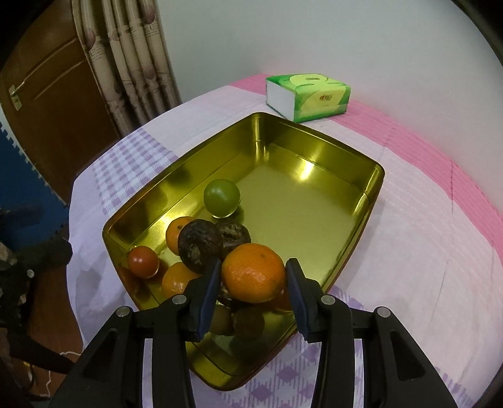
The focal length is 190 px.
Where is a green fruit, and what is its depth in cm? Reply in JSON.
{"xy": [222, 196], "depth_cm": 17.4}
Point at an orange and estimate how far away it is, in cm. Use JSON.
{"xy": [254, 275], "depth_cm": 9.8}
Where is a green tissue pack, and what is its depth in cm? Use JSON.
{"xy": [301, 97], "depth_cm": 25.4}
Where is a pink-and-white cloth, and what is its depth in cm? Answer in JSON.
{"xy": [412, 257], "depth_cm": 15.3}
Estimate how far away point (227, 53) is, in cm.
50.8
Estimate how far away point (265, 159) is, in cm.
24.3
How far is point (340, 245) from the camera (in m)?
0.171
